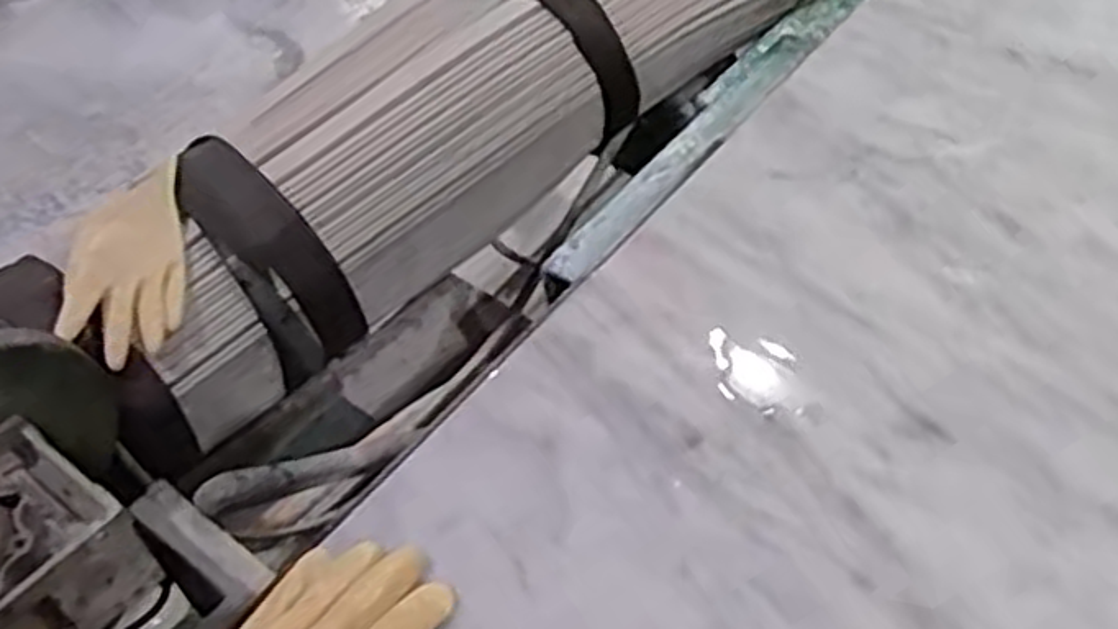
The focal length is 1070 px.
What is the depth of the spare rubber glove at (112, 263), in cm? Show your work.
Edge pixels: (153, 169), (119, 370)
Physical size ~ 17.7 cm
Apparent size = sqrt((153 - 119)**2 + (370 - 169)**2) = 204 px
Distance from the camera = focal length * physical size / apparent size = 1070 * 17.7 / 204 = 92.8 cm
